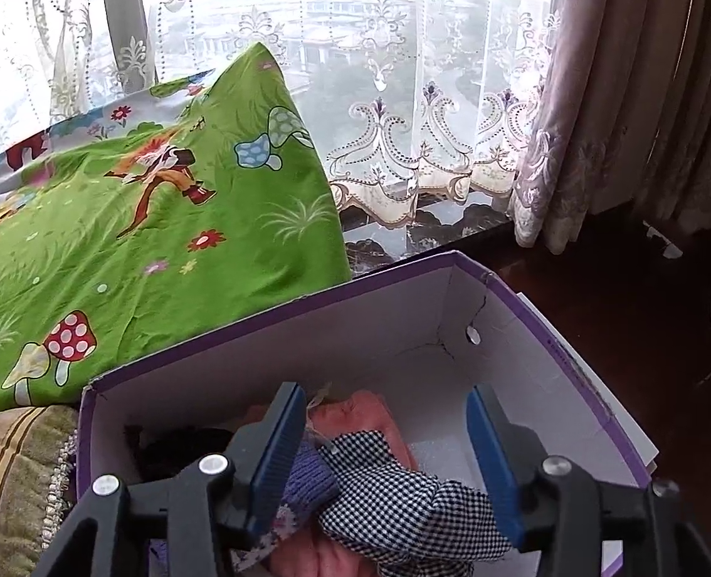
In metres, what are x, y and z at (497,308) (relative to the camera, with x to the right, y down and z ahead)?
(0.102, 0.014, 0.266)

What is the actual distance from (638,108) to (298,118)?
108.2 centimetres

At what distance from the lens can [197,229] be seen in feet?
1.114

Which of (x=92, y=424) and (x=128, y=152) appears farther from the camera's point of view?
(x=128, y=152)

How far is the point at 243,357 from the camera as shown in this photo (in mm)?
265

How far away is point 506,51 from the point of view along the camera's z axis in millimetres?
814

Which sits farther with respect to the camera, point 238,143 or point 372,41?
point 372,41

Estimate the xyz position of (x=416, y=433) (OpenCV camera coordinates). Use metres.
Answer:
(0.049, 0.120, 0.300)

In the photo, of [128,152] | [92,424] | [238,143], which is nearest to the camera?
[92,424]

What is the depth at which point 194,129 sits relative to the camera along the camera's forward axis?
462 millimetres

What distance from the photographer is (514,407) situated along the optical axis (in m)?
0.277

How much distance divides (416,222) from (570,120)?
562mm

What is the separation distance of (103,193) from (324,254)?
1.145 ft

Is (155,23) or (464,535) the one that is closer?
(464,535)

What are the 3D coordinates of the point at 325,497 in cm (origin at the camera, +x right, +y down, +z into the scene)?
(-2.0, 12.5, 20.7)

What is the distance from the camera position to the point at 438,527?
167 millimetres

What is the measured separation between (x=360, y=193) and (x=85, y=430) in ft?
2.836

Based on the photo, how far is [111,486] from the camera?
6.5 cm

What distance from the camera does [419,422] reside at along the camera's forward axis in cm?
30.7

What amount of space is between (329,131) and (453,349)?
661mm

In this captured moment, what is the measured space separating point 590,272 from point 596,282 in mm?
43

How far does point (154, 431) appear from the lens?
10.68 inches

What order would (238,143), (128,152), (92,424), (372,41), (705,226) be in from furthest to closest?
(705,226) > (372,41) > (128,152) > (238,143) > (92,424)
